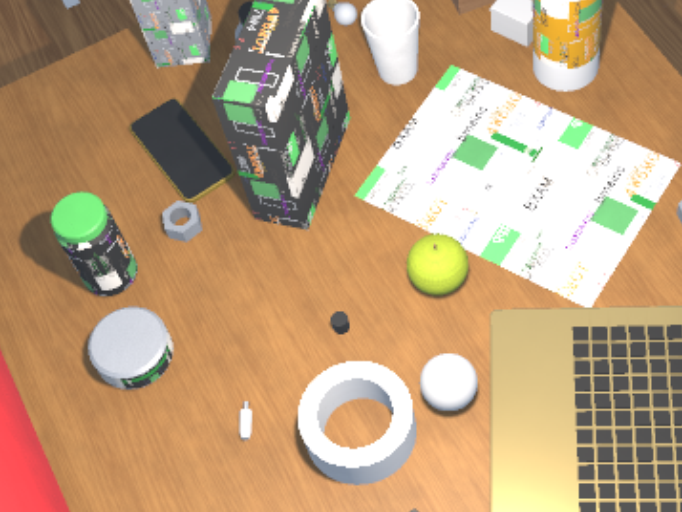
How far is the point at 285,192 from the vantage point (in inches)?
54.95

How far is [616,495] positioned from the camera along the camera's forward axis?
4.055ft

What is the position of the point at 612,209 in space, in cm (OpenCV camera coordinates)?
(29.6, -5.1, 141.5)

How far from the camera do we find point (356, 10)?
62.55 inches

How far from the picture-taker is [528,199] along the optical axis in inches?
56.53

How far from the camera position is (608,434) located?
1268mm

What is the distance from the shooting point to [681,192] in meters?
1.42

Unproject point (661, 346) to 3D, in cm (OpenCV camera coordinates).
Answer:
(32.5, 9.2, 130.9)

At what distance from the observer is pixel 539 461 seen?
1.26m

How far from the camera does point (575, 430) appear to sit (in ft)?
4.19

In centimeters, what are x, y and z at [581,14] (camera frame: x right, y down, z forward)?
(25.7, -25.8, 139.6)

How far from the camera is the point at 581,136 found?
1.47m
